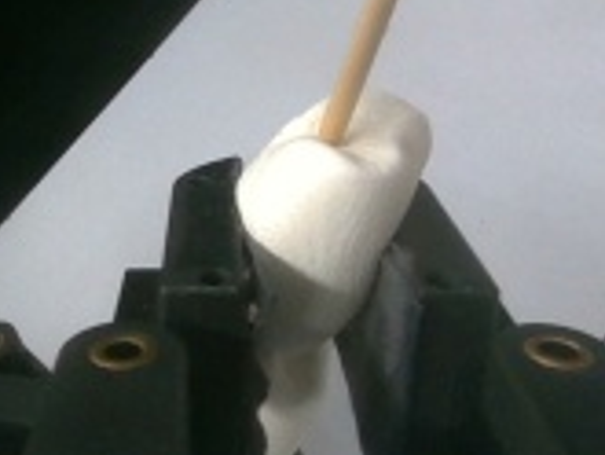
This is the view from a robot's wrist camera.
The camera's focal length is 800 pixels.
<question>Length of the straight line joining the surface at (45, 89) and the marshmallow at (335, 203)? No need to be exact.</question>
<answer>926mm.</answer>
<question>Length of the straight line joining the surface at (430, 295) and the surface at (548, 361)? No need to be exact.</question>
<answer>12mm.</answer>
<question>Length of the straight line joining the surface at (148, 218) and the surface at (456, 291)? No need to be exact.</question>
<answer>308mm.</answer>
<question>Length of the straight line joining the surface at (42, 115) and the surface at (97, 174)? No need to be exact.</question>
<answer>580mm.</answer>
<question>Work out how far the marshmallow at (335, 203) is from the camera's viewpoint. No need to be exact.</question>
<answer>88mm.</answer>
